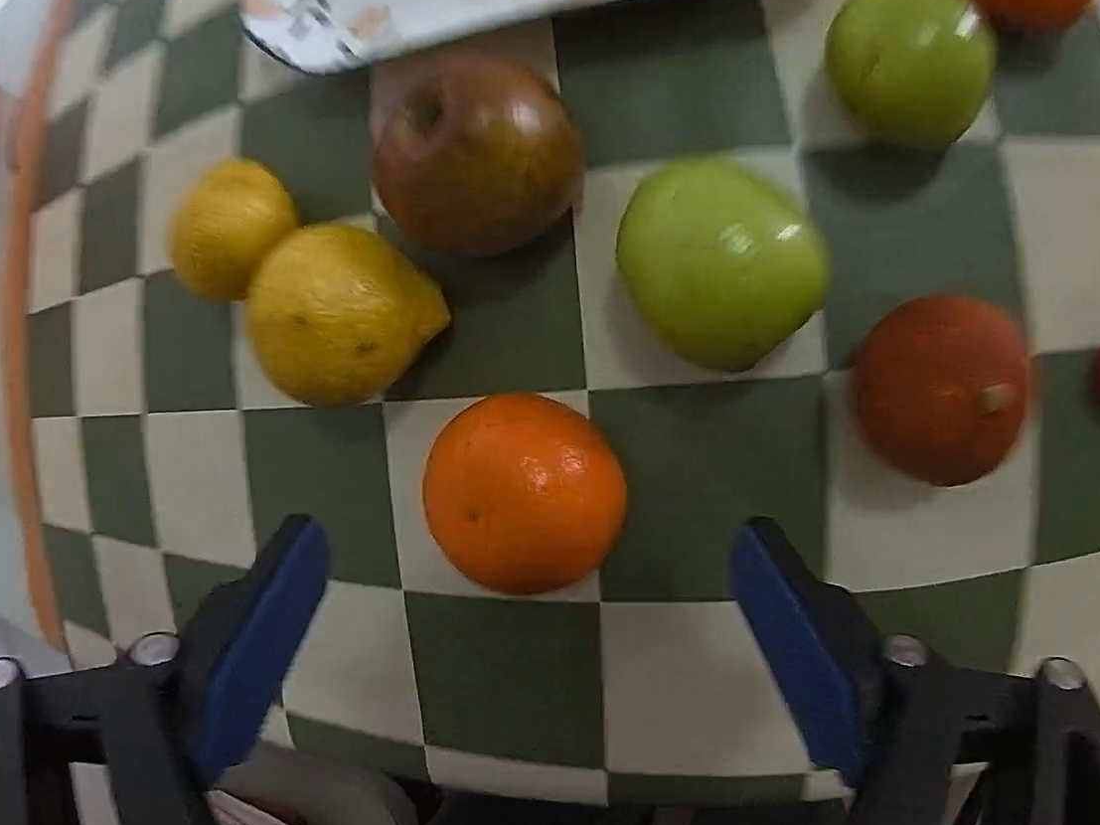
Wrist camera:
the checkered cloth at <556, 683> is the destination; in depth from the camera, the brown-orange fruit at <942, 387> goes farther
In camera directions, the orange at <523, 485> must be moved to the checkered cloth at <556, 683> by 12 mm right, 86 mm down and 42 mm forward.
To reach the checkered cloth at <556, 683>, the brown-orange fruit at <942, 387> would have to move horizontally in the image, toward the left.
The way the brown-orange fruit at <942, 387> must go, vertically in the frame, to land at the checkered cloth at <556, 683> is down.
